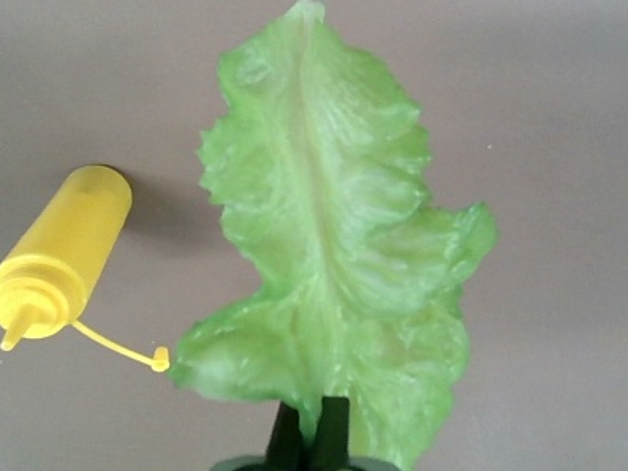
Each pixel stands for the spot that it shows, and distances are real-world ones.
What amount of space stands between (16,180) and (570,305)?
463 mm

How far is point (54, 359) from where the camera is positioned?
52.3 centimetres

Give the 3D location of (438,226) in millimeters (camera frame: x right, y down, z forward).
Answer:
(28, -2, 137)

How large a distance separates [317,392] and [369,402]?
0.015 m

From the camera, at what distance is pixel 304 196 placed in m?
0.140

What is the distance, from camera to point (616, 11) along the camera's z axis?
0.416 m

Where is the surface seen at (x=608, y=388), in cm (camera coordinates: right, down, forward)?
(29.3, 15.2, 59.4)

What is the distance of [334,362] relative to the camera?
0.491ft

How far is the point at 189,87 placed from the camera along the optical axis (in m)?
0.423

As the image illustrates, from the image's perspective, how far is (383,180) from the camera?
0.446 feet

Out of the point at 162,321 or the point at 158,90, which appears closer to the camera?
the point at 158,90

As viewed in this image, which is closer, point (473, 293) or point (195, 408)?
point (473, 293)

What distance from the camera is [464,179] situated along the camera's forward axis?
1.546ft

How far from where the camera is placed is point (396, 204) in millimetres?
137

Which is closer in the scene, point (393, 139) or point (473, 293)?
point (393, 139)

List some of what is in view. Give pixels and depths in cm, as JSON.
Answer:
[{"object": "leaf", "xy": [331, 290], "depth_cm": 14.4}]

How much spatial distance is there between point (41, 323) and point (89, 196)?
104mm

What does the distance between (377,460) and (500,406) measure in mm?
501
